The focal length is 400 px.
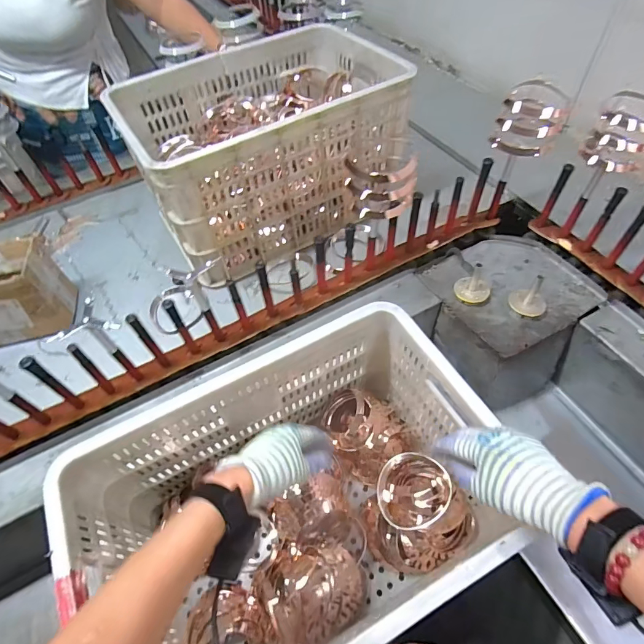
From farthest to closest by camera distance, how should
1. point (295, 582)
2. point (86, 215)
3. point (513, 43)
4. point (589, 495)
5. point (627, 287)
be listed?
point (513, 43)
point (86, 215)
point (627, 287)
point (295, 582)
point (589, 495)

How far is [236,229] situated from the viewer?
2.515 feet

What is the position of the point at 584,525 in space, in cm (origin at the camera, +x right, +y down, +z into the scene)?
(22.2, 17.2, 34.2)

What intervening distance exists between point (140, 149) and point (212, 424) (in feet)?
1.456

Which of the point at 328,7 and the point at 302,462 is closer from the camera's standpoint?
the point at 302,462

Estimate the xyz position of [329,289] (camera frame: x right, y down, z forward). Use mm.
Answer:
(13, -62, 761)

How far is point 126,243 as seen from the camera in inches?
35.84

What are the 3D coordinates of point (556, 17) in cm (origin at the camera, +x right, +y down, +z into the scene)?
(59.8, -77.6, 102.8)

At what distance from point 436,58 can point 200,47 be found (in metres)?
0.828

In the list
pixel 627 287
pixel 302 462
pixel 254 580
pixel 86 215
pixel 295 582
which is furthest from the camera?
pixel 86 215

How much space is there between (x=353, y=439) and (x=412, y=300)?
0.280 meters

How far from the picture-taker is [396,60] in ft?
2.431

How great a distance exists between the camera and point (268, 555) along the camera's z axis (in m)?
0.666

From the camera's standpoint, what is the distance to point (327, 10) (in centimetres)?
104.9

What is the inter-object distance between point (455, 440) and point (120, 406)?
20.70 inches

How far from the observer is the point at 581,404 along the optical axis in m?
0.773

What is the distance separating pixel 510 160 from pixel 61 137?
4.079ft

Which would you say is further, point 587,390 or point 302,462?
point 587,390

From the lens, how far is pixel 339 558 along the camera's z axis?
604 millimetres

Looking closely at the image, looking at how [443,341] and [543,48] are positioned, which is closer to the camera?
[443,341]

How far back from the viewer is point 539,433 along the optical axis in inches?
29.93

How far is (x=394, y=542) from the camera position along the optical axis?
62.9 cm

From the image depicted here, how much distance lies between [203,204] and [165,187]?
0.213 feet
